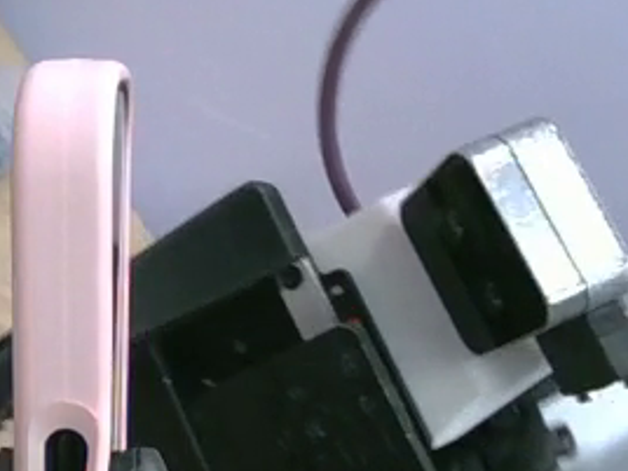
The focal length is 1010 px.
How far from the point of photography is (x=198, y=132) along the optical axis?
2.599 ft

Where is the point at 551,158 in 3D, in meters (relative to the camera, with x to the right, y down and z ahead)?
(0.048, -0.016, 0.226)

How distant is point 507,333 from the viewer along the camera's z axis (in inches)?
9.14

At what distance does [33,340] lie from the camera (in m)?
0.113

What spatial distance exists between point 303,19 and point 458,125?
135mm

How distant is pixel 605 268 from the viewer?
22.0 centimetres

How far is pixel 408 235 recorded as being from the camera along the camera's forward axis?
0.837 feet

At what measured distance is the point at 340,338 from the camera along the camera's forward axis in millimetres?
241

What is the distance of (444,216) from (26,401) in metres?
0.141

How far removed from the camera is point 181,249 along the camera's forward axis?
0.236 meters

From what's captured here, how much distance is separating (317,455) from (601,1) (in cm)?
55.3

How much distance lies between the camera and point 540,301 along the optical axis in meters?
0.217

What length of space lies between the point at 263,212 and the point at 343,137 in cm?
54.3

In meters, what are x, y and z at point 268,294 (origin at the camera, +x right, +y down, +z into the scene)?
(-0.012, 0.015, 0.249)

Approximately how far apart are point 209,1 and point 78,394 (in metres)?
0.678

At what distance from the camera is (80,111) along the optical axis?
113 millimetres

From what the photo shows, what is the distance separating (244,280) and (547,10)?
1.781 feet

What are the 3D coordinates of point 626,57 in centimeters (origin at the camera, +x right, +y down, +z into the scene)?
(20.1, -11.6, 72.6)
